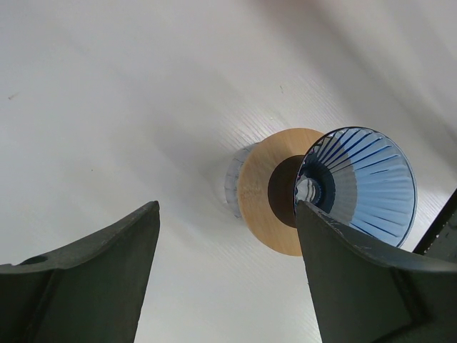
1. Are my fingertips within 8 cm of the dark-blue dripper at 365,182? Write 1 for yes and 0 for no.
0
